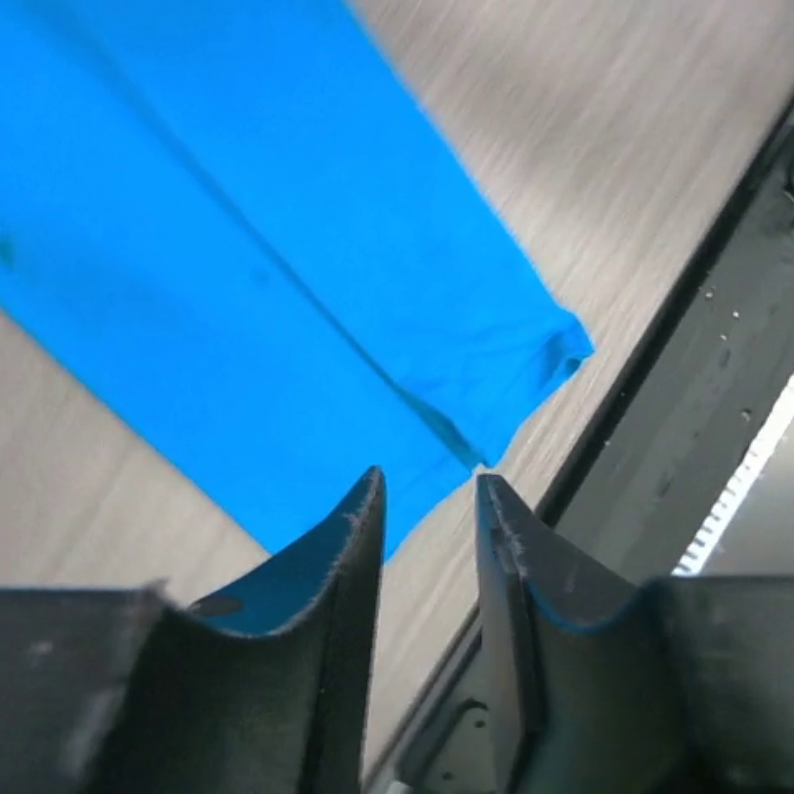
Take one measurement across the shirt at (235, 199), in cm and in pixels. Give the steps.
Physical size: about 22.9 cm
Edge pixels: (76, 375), (375, 47)
Size in the image = sqrt((375 - 76)^2 + (375 - 47)^2) = 444 px
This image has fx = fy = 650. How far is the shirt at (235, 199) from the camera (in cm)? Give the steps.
Depth = focal length * physical size / size in the image = 650 * 22.9 / 444 = 33.5 cm
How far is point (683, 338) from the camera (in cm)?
43.8
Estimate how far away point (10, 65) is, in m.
0.288
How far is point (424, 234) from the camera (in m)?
0.366
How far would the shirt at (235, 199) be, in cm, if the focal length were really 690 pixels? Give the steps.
Depth = focal length * physical size / size in the image = 690 * 22.9 / 444 = 35.6 cm
